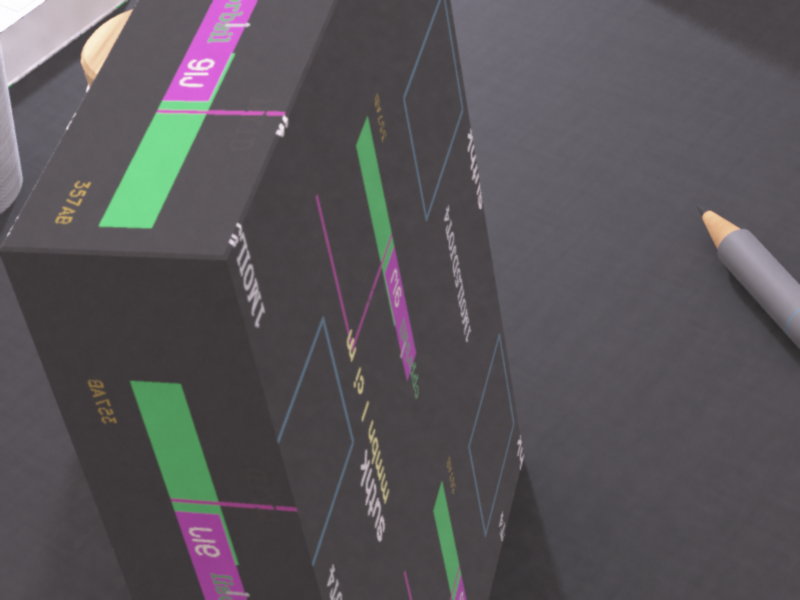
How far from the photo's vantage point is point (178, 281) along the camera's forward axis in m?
0.440

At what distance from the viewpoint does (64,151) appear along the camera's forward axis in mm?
470

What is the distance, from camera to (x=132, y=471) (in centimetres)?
49.2

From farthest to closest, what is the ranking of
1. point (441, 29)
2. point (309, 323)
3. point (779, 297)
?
point (779, 297), point (441, 29), point (309, 323)

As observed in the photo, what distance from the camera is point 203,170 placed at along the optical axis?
45.6 cm

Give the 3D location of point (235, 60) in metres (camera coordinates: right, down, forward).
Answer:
(-0.041, -0.060, 0.487)

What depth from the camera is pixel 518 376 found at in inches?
31.01

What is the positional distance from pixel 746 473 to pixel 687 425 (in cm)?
3.4

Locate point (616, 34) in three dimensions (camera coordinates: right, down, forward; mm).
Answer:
(106, -130, 951)

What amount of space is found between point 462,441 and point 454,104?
114mm

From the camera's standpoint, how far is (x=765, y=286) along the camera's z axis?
2.567 ft

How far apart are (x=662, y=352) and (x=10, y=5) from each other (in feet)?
1.343

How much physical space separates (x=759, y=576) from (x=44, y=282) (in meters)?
0.338

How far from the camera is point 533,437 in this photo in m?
0.761

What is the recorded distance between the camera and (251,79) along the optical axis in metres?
0.480

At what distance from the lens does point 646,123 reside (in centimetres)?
89.6

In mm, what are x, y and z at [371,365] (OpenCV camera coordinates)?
(-8, 18, 546)

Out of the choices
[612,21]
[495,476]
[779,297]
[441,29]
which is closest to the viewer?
[441,29]

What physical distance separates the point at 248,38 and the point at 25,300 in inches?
3.57

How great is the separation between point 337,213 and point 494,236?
1.147 feet

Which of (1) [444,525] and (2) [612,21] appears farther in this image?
(2) [612,21]

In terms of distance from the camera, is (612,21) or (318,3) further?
(612,21)
